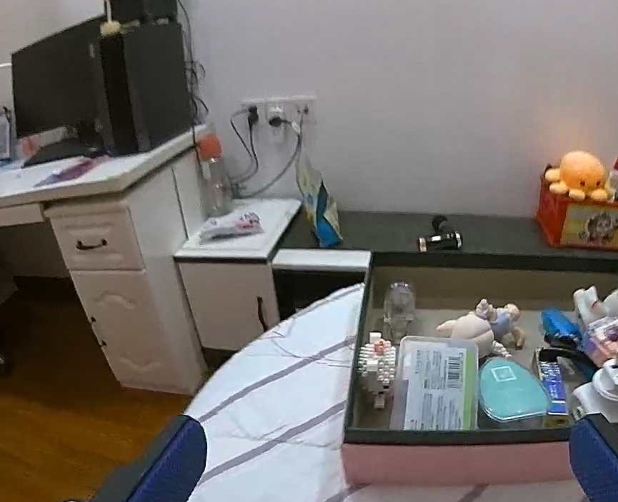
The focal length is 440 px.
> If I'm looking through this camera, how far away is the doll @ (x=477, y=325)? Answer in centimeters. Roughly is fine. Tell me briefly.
About 34cm from the camera.
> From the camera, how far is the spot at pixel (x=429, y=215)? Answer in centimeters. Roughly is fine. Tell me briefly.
It's roughly 139cm from the lens.
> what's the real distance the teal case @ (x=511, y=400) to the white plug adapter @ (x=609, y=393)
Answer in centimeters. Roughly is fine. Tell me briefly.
Around 8cm, point to point.
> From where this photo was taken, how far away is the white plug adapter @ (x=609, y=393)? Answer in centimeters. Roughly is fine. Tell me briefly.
Depth: 25cm.
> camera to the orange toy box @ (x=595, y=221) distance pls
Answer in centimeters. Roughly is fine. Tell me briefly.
Roughly 107cm from the viewpoint.
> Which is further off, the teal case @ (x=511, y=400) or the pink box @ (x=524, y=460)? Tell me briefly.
That's the teal case.
